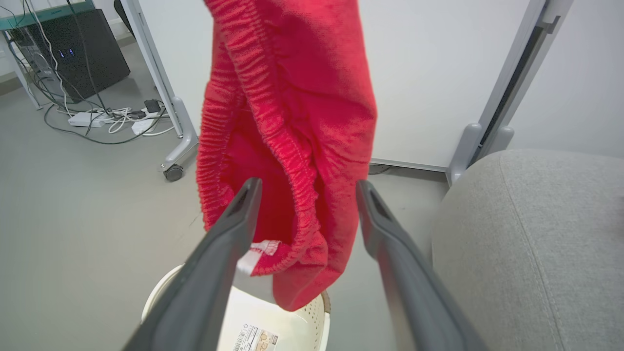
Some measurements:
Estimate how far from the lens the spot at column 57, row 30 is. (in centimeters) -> Maybe 119.8 cm.
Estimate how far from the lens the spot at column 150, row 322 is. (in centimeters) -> Maybe 5.3 cm.
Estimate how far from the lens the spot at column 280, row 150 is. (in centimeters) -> Maybe 10.9 cm.
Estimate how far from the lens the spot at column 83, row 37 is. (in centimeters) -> Maybe 141.6 cm.
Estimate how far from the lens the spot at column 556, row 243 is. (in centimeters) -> Maybe 24.2 cm.
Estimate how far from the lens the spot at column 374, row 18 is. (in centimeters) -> Maybe 53.3 cm.
